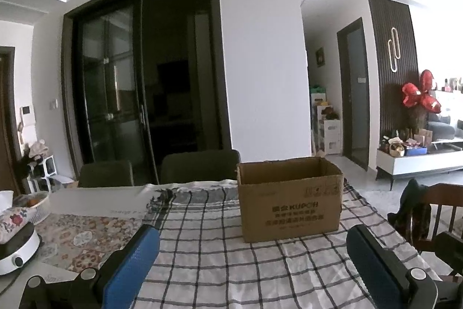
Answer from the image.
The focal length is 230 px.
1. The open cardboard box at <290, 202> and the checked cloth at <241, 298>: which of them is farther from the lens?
open cardboard box
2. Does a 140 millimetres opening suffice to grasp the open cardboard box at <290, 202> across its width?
No
